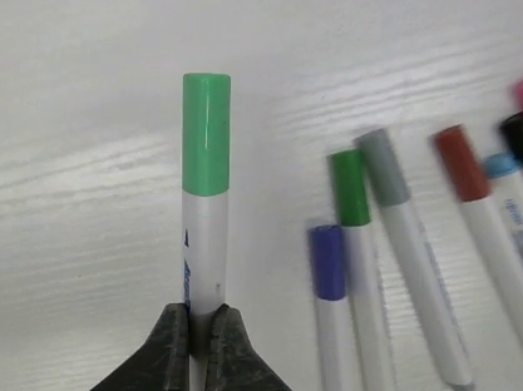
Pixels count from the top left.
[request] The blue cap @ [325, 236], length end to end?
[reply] 3 cm
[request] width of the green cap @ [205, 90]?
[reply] 1 cm
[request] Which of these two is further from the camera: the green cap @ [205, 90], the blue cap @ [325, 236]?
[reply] The blue cap
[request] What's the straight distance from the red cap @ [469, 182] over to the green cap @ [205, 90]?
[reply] 13 cm
